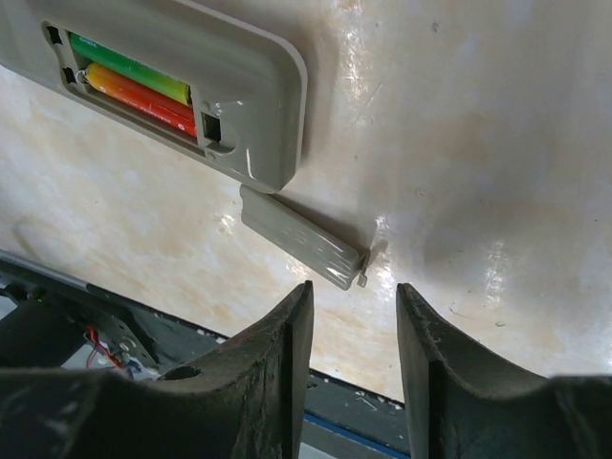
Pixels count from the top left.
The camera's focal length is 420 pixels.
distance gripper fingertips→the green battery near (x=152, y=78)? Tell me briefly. My estimate: 9.2 centimetres.
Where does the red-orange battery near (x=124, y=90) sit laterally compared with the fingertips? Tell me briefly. For the red-orange battery near (x=124, y=90): 7.1 centimetres left.
